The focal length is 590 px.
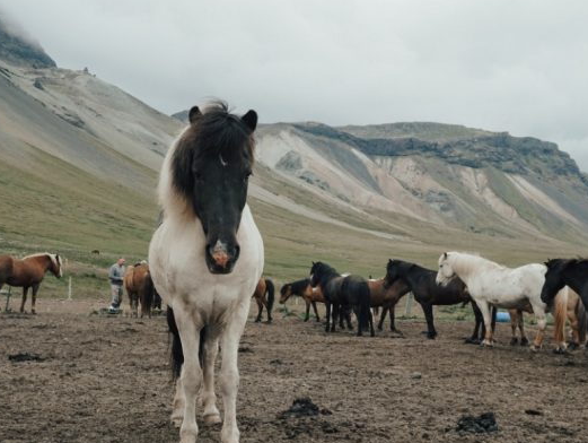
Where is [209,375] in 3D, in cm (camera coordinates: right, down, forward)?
(-97, 176, 667)

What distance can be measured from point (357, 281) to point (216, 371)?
863 centimetres

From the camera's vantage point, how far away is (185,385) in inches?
213

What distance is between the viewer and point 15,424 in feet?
20.3

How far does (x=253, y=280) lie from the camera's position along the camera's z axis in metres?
5.51

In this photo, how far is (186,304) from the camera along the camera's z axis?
5.31m

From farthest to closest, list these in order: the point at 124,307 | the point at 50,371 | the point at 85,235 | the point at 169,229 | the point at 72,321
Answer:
1. the point at 85,235
2. the point at 124,307
3. the point at 72,321
4. the point at 50,371
5. the point at 169,229

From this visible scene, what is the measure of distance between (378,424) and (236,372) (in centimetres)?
211

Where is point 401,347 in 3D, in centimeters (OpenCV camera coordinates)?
(262, 308, 1426)

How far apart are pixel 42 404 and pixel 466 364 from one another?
795 cm

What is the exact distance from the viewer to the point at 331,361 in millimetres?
11717

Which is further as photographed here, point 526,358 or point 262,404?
point 526,358

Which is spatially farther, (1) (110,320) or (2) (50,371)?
(1) (110,320)

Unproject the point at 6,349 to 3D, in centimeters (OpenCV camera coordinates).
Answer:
(-549, 244, 1115)

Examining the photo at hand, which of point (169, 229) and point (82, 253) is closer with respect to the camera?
point (169, 229)

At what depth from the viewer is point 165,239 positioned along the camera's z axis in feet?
18.3

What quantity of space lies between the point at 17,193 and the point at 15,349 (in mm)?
67781

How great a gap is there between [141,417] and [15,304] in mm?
17678

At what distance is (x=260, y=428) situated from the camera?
6347mm

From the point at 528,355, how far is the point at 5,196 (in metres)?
68.4

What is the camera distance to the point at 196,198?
513cm

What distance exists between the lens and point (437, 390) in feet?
28.7

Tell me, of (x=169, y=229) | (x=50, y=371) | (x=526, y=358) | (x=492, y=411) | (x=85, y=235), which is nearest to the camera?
(x=169, y=229)
